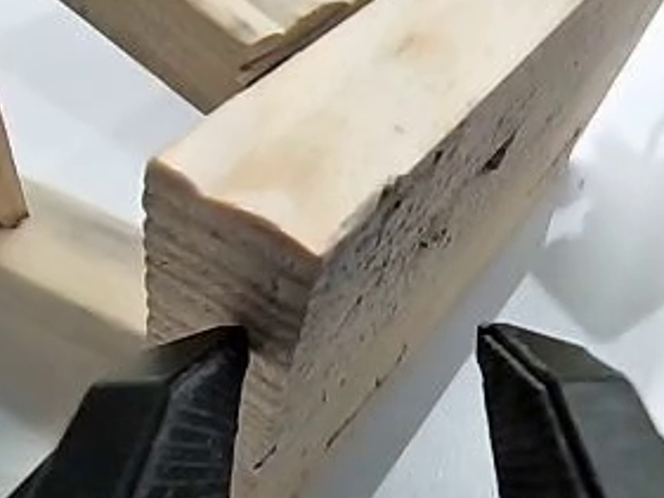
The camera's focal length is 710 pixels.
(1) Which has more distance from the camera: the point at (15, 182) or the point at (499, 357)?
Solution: The point at (15, 182).
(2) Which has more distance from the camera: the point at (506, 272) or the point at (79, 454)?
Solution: The point at (506, 272).
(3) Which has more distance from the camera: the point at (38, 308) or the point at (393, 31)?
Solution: The point at (38, 308).
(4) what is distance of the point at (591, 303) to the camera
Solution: 275 mm.
